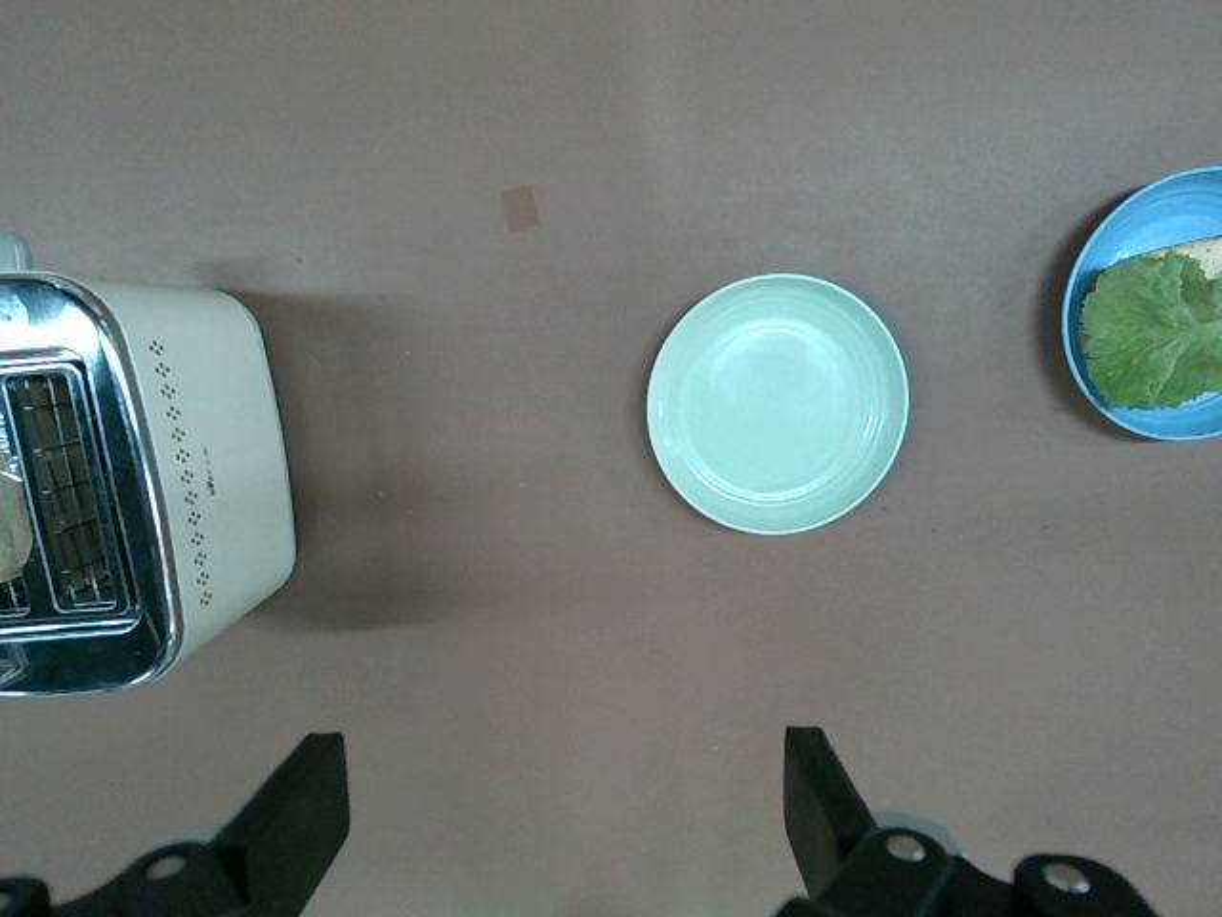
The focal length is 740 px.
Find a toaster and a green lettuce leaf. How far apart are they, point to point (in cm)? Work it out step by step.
Toaster: pixel (142, 444), depth ≈ 41.7 cm
Green lettuce leaf: pixel (1152, 310), depth ≈ 53.4 cm
Gap across the image ≈ 66.7 cm
Depth gap = 53.4 − 41.7 = 11.7 cm
Total distance = √(gap across the image² + depth gap²) = √(66.7² + 11.7²) = 67.7 cm
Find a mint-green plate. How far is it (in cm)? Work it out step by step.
Location: (778, 383)
Edges: (648, 405), (907, 405)
Size in the image = 907 − 648 = 259 px
Physical size ≈ 19.9 cm
Depth = focal length × physical size ÷ size in the image = 740 × 19.9 ÷ 259 = 56.9 cm
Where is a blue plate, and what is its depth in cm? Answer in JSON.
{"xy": [1173, 211], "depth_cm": 54.9}
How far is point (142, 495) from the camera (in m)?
0.42
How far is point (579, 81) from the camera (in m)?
0.54
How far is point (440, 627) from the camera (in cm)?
62.5
